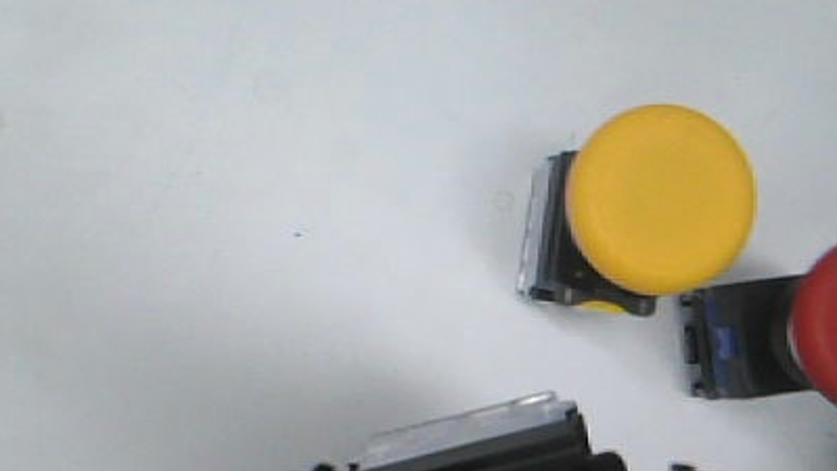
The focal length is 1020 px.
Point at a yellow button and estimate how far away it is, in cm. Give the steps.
Position in the image: (662, 197)
Edges: (662, 105), (662, 294)
Apparent size = 294 − 105 = 189 px
Physical size ≈ 3.8 cm
Depth = focal length × physical size / apparent size = 1020 × 3.8 / 189 = 20.5 cm
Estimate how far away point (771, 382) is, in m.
0.245
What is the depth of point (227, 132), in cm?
26.7
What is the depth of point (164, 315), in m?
0.261
